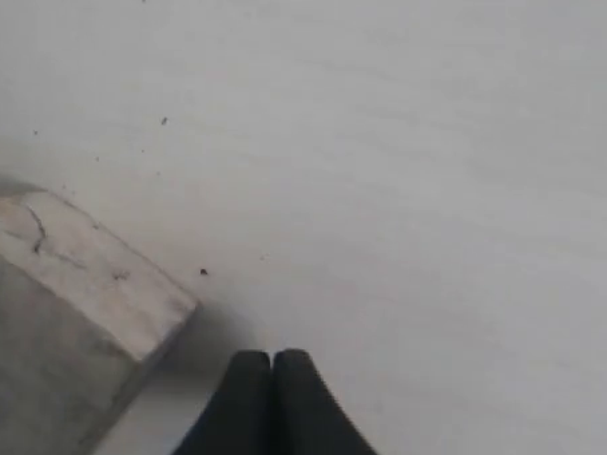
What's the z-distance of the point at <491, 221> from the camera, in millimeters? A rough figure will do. 130 millimeters
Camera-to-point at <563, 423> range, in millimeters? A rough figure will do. 133 millimeters
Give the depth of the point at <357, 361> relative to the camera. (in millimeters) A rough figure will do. 136 millimeters
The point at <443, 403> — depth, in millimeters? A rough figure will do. 135 millimeters
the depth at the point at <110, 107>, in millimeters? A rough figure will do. 136 millimeters
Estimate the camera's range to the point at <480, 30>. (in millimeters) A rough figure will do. 126 millimeters
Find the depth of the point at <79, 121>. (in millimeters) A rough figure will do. 137 millimeters
